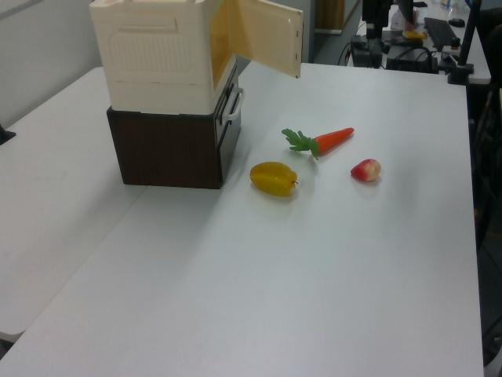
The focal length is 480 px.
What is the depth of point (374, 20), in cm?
106.6
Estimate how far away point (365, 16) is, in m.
1.06
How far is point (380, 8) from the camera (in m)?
1.07
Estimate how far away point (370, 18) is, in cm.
105.1
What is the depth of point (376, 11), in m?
1.06
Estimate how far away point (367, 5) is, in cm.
104.3
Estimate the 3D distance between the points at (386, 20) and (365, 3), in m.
0.13
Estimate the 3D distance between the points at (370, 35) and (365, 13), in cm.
5.4
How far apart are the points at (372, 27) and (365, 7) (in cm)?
5.3
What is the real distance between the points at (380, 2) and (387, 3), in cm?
6.5
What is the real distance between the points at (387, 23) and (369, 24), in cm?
10.4
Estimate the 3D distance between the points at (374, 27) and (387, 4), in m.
0.09
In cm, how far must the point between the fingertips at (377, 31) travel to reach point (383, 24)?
4.3
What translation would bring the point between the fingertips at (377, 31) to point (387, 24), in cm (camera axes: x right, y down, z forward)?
2.9, -2.5, 2.3
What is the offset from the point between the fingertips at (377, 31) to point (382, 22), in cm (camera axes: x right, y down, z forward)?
1.8, -3.1, 2.6
